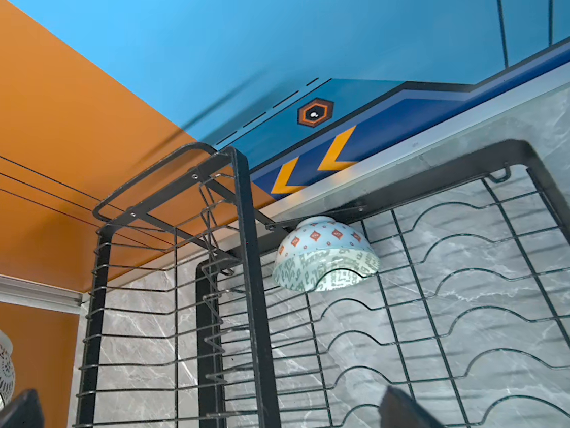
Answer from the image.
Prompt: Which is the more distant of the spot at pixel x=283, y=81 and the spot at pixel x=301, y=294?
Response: The spot at pixel x=301, y=294 is farther.

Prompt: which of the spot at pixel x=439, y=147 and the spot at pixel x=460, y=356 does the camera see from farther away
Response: The spot at pixel x=439, y=147 is farther.

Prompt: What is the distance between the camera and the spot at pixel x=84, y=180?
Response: That's 0.449m.

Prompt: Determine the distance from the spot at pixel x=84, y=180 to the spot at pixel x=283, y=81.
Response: Straight line: 0.308m.

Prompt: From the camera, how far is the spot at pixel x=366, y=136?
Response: Depth: 0.495m.

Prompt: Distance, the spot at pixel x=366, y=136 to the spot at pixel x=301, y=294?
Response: Around 0.216m, point to point.

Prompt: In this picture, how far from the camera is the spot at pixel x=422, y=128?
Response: Approximately 0.503m.

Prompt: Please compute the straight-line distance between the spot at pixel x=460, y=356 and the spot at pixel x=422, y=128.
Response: The distance is about 0.267m.

